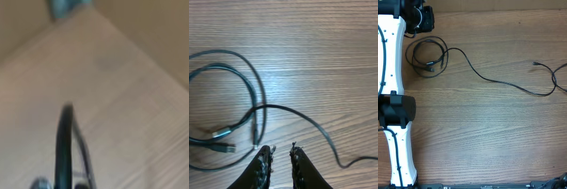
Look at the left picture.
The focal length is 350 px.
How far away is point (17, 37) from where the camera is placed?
519mm

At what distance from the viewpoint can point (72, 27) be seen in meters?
0.540

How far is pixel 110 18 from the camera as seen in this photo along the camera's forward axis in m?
0.531

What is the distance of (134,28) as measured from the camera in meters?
0.481

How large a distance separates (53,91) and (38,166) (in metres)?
0.107

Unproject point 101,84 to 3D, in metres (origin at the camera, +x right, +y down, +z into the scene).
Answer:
(0.010, -0.014, 0.490)

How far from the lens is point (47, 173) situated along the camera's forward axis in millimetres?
444

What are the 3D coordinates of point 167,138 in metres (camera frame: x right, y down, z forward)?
(0.090, 0.054, 0.447)

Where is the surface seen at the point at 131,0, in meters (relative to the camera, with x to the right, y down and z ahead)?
(0.046, -0.118, 0.430)

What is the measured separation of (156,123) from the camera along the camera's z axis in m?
0.457

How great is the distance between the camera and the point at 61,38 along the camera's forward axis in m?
0.532

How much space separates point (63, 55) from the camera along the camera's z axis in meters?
0.518

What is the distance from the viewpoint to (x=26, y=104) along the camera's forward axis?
49.0cm

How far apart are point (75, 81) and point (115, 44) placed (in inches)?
3.31

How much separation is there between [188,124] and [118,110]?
0.091 m
